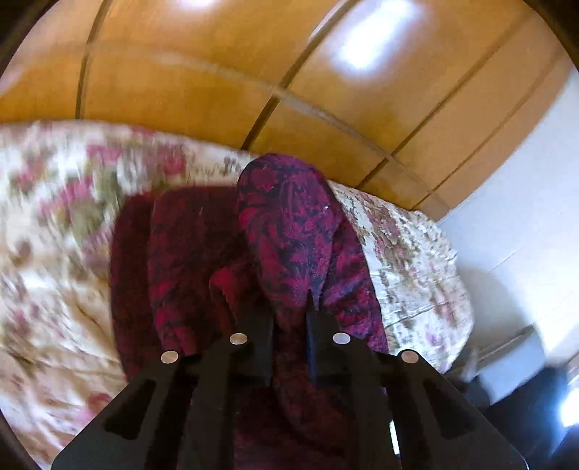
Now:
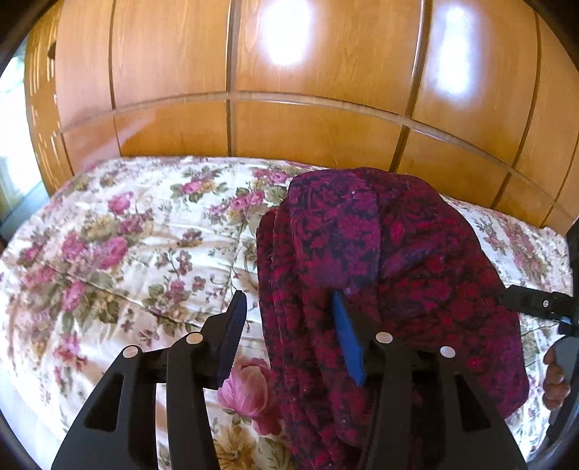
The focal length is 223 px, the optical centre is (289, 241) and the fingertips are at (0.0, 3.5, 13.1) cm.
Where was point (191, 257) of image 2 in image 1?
[24, 278]
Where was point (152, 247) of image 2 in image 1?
out of view
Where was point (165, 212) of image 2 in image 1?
[2, 213]
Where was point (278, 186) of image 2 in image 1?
[108, 166]
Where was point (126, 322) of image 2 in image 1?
out of view
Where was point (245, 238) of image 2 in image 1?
[68, 246]
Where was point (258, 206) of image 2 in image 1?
[85, 196]
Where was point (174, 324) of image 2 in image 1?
[29, 364]
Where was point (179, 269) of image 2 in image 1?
[17, 295]
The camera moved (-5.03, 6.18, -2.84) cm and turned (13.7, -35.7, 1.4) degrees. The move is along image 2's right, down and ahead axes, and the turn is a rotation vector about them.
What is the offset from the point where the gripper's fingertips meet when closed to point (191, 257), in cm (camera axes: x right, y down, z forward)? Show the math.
Same point in image 1: (24, 278)
Lens distortion: too large to triangulate
Depth by eye ≈ 24.8 cm
Right of the camera ≈ -11.7 cm
Down from the camera ≈ 2.0 cm
Offset = (right, down, depth) − fingertips = (-11.7, 2.0, 24.8) − (0.0, 3.5, 13.1) = (-11.7, -1.5, 11.7) cm
Between the fingers? no
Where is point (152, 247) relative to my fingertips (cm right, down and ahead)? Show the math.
Same point in image 1: out of view, so can't triangulate
Depth by eye ≈ 25.2 cm
Right of the camera ≈ -18.0 cm
Down from the camera ≈ 0.8 cm
Offset = (right, down, depth) − fingertips = (-18.0, 0.8, 25.2) − (0.0, 3.5, 13.1) = (-18.0, -2.7, 12.1) cm
Between the fingers? no
